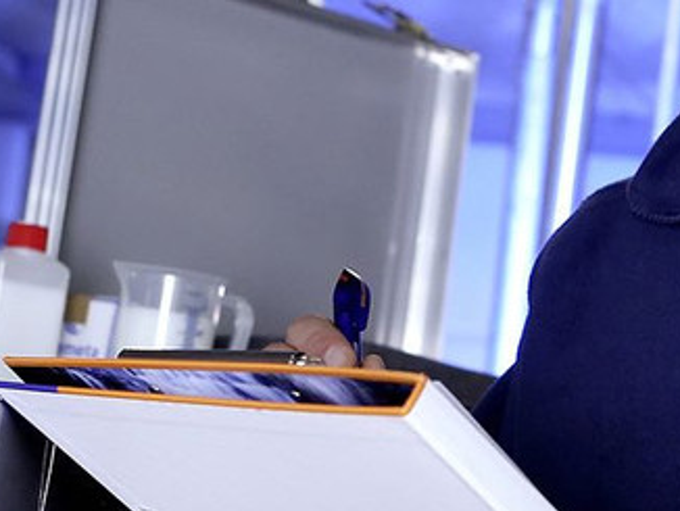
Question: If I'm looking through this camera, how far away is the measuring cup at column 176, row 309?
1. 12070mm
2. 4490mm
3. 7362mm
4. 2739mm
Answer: 4

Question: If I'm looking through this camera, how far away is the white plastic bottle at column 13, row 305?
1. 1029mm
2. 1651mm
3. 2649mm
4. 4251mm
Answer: 3

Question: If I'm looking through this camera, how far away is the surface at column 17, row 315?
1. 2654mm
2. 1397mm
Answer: 1

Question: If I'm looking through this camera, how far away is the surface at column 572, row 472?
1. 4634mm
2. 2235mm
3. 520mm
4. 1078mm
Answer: 2

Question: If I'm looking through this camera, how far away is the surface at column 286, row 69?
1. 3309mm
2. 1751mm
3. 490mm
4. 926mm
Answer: 1

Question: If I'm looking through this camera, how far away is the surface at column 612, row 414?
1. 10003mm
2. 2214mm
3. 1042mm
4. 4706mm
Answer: 2

